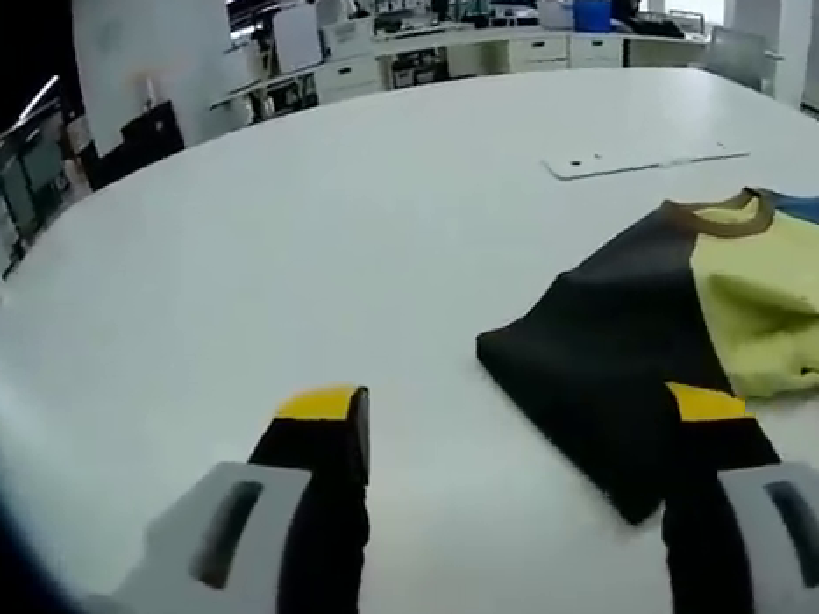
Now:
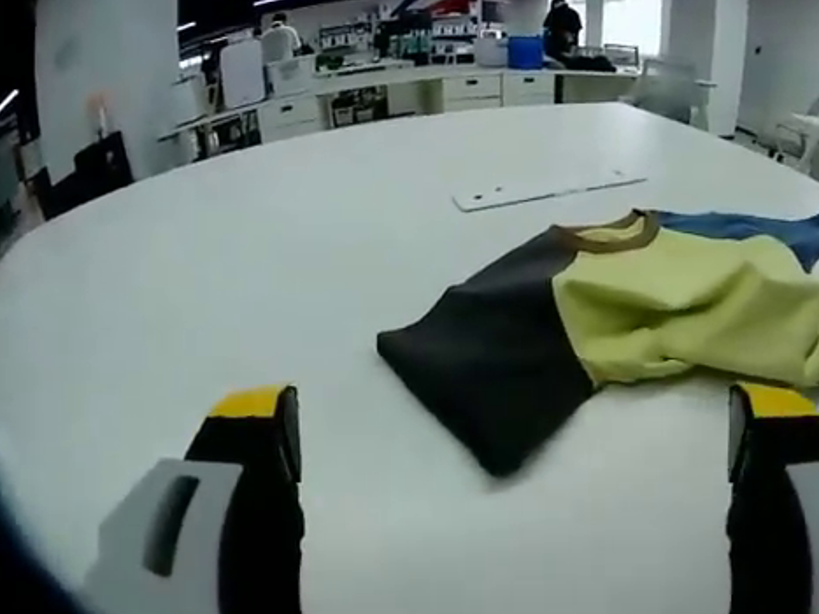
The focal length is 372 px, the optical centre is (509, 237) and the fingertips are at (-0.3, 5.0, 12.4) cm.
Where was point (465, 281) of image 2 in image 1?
[577, 267]
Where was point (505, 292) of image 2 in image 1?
[626, 282]
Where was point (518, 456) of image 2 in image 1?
[655, 495]
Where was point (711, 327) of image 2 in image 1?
out of view
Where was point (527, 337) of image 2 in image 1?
[661, 342]
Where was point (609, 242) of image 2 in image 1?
[729, 225]
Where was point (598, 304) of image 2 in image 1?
[738, 302]
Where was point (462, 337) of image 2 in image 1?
[578, 338]
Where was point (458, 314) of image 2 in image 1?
[572, 309]
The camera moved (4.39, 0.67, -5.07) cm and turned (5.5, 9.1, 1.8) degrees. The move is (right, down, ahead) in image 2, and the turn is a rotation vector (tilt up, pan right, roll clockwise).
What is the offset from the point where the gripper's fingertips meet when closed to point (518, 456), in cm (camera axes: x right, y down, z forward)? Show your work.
Match in image 1: (655, 495)
Lens distortion: too large to triangulate
Depth by eye ≈ 17.1 cm
Right of the camera ≈ 0.5 cm
Down from the camera ≈ 11.5 cm
Offset = (right, down, depth) - fingertips = (0.5, 11.5, 17.1) - (-0.3, 5.0, 12.4) = (0.8, 6.5, 4.7) cm
Between the fingers? no
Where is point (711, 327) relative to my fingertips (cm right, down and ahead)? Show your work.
Match in image 1: out of view, so can't triangulate
Depth by eye ≈ 21.6 cm
Right of the camera ≈ 13.4 cm
Down from the camera ≈ 5.9 cm
Offset = (right, down, depth) - fingertips = (13.4, 5.9, 21.6) - (-0.3, 5.0, 12.4) = (13.7, 0.9, 9.2) cm
Between the fingers? no
